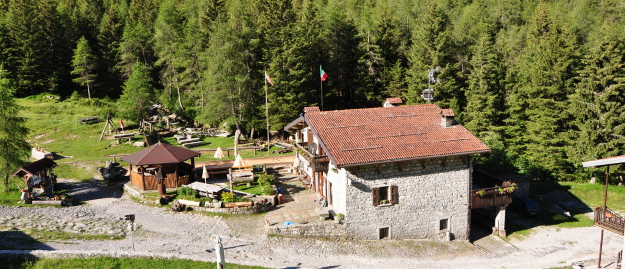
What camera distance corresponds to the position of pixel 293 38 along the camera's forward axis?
41031mm

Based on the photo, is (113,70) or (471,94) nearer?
(471,94)

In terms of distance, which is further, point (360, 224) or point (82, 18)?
point (82, 18)

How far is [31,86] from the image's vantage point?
56375 millimetres

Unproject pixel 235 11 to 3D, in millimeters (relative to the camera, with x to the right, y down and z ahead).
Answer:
(-8503, -13658, 47219)

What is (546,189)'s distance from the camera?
107ft

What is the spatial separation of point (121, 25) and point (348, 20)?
125ft

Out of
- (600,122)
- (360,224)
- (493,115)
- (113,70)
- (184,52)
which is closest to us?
(360,224)

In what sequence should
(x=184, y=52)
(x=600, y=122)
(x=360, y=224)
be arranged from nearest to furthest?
(x=360, y=224) → (x=600, y=122) → (x=184, y=52)

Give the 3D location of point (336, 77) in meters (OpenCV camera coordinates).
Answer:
(2.72, -6.44, 48.00)

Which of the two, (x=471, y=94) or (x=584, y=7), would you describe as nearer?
(x=471, y=94)

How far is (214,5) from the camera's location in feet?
172

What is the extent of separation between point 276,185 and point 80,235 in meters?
11.9

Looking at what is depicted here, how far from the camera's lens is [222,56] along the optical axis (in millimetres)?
40344

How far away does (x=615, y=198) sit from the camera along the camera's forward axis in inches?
1243

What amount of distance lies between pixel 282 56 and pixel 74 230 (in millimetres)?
24922

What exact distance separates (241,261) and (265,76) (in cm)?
1978

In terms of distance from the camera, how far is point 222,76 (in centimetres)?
4041

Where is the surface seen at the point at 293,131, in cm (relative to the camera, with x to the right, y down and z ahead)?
(-156, -26, 3425)

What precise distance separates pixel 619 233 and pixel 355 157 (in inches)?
466

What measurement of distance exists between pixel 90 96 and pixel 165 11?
15436 millimetres

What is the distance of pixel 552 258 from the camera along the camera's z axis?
71.4ft

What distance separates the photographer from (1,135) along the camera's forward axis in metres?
25.5
